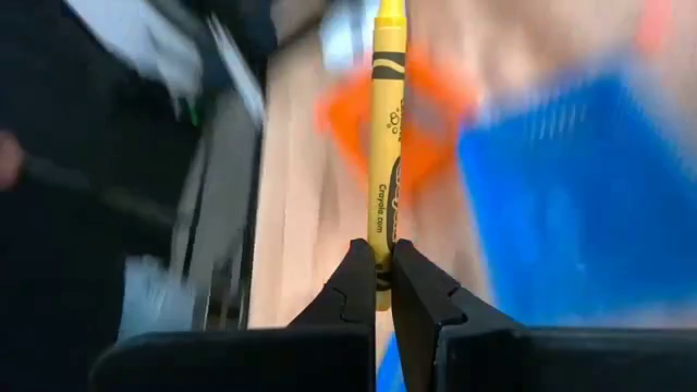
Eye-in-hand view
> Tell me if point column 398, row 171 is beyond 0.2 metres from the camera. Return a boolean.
false
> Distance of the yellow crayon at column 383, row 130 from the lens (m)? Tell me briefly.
The camera sees the yellow crayon at column 383, row 130 at a depth of 0.091 metres.
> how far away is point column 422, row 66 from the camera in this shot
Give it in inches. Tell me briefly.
The camera sees point column 422, row 66 at a depth of 14.7 inches.
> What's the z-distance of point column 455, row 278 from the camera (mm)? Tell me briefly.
The depth of point column 455, row 278 is 286 millimetres.
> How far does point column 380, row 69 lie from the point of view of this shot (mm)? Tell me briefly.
The camera sees point column 380, row 69 at a depth of 88 millimetres.
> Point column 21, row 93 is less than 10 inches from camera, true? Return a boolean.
false
